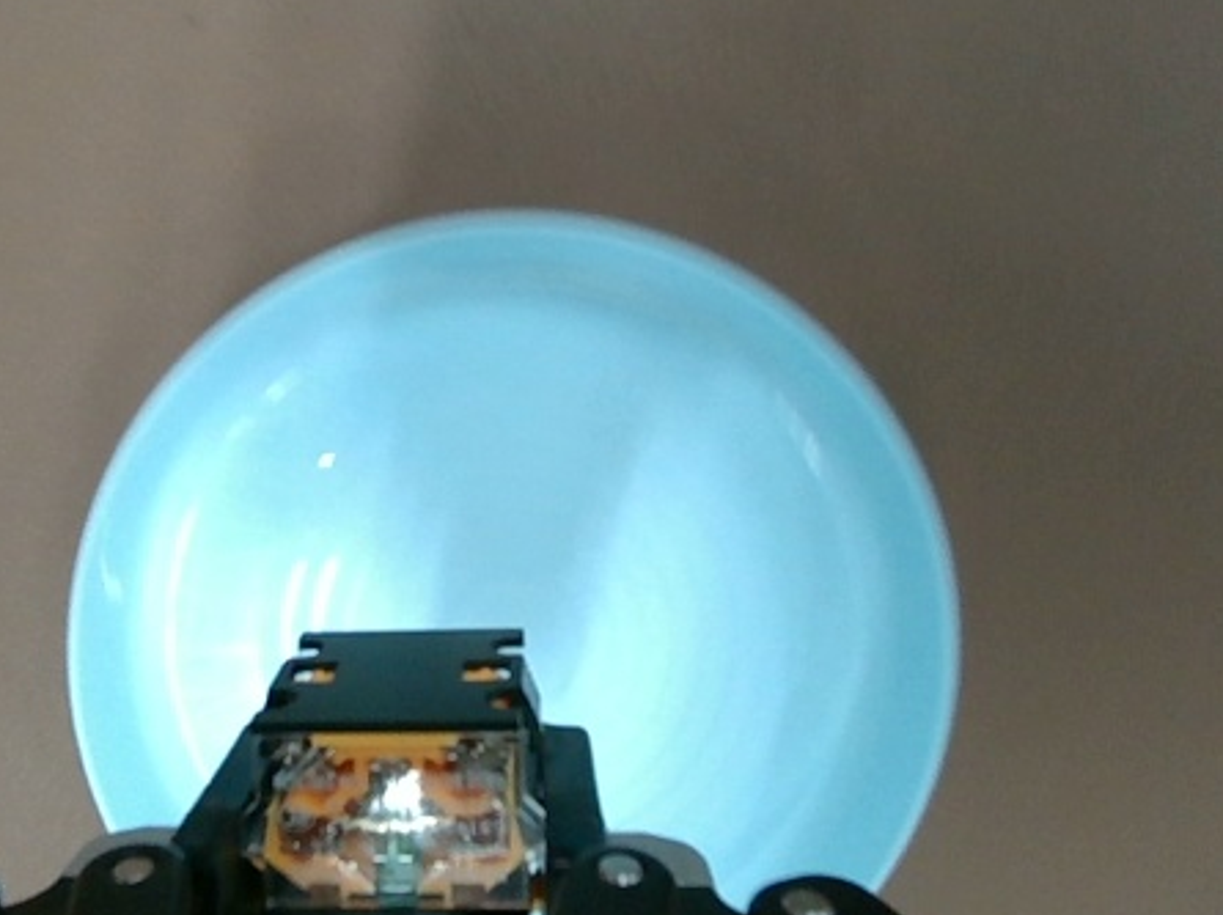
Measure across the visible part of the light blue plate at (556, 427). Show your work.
Physical size ≈ 17.9 cm
Edge pixels: (101, 492), (952, 594)
Size in pixels = √((952 - 101)² + (594 - 492)²) = 857 px
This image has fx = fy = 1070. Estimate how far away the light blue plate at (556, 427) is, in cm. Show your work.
Depth = focal length × physical size / size in pixels = 1070 × 17.9 / 857 = 22.3 cm
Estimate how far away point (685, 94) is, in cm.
23.1
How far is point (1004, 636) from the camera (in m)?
0.244
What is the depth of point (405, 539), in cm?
23.0
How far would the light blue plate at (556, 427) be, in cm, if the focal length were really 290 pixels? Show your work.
Depth = focal length × physical size / size in pixels = 290 × 17.9 / 857 = 6.1 cm
